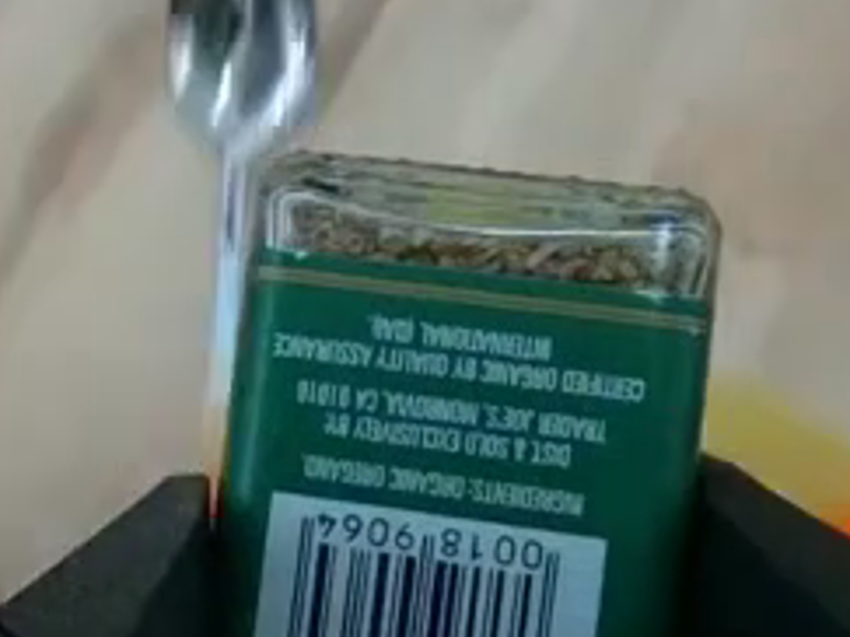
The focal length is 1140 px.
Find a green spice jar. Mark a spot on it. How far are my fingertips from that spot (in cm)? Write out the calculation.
Where the fingertips would meet: pixel (430, 517), depth ≈ 11.0 cm
Green spice jar: pixel (473, 519), depth ≈ 9.3 cm
Forward = object depth - fingertip depth = 9.3 - 11.0 = -1.7 cm
Right of the fingertips ≈ 0.2 cm
Down from the fingertips ≈ -0.3 cm
Distance = sqrt(forward^2 + right^2 + down^2) = sqrt((-1.7)^2 + 0.2^2 + (-0.3)^2) = 1.7 cm
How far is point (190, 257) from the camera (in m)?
0.309
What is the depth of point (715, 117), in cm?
31.2
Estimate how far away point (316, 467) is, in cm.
9.5
